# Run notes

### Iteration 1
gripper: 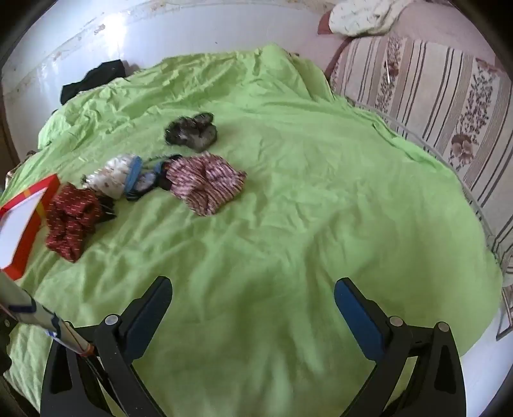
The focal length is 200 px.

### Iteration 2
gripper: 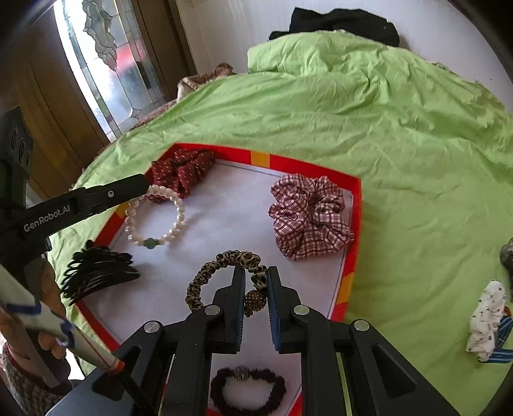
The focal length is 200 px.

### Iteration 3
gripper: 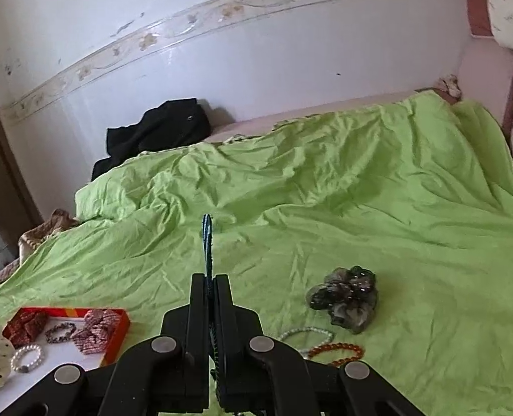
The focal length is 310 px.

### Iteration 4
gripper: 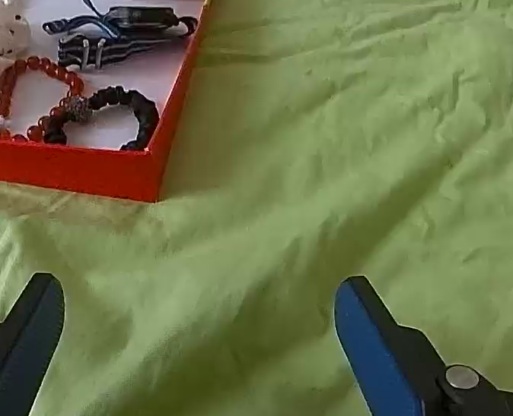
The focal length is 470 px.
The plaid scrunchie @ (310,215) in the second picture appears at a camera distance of 17 cm.
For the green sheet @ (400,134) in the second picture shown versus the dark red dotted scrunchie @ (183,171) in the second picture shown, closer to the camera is the dark red dotted scrunchie.
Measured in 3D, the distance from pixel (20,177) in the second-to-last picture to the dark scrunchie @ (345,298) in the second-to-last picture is 141 cm.
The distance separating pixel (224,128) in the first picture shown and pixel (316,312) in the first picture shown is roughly 38 cm.
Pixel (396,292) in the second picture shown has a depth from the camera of 14 cm.
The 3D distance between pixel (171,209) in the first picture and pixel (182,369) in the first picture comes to 17 cm.
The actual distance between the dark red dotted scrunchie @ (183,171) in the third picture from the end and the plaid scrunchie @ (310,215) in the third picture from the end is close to 15 cm.
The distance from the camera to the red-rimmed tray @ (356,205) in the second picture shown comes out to 18 cm.
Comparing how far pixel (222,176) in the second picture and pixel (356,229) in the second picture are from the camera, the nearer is pixel (356,229) in the second picture.
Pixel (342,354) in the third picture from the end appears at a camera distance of 6 cm.
